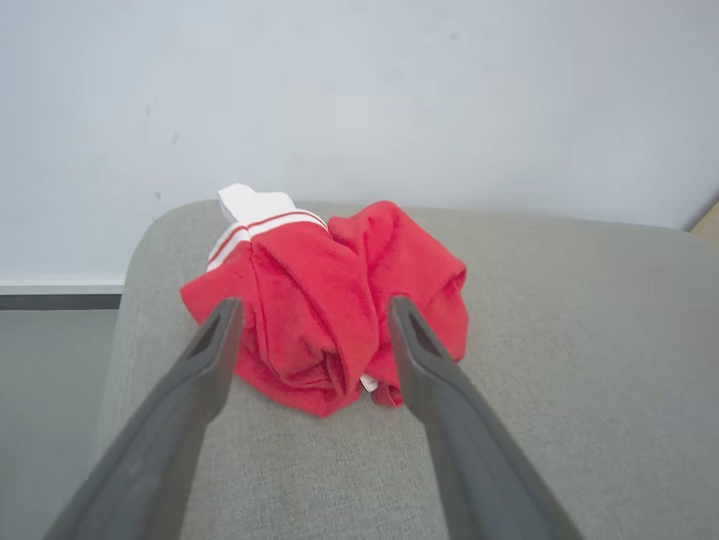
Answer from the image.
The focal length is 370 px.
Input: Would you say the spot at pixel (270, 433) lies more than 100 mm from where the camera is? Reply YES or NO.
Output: YES.
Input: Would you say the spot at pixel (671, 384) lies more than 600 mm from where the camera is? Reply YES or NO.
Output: NO.
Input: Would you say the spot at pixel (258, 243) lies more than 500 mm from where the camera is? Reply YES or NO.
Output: NO.
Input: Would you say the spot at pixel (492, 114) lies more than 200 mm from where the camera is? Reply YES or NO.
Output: YES.
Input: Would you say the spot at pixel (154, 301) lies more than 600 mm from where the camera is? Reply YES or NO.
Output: NO.
